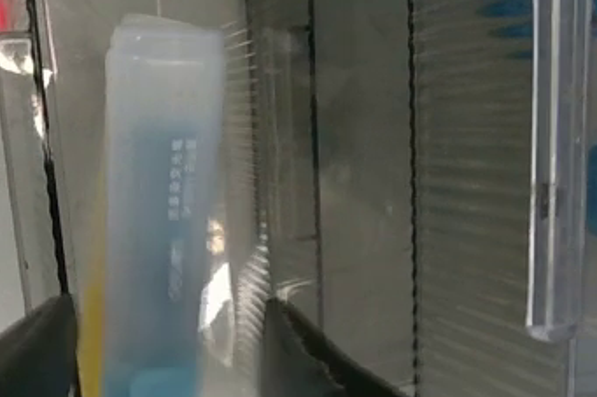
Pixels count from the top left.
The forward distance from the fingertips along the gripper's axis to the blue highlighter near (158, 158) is 4.3 cm.
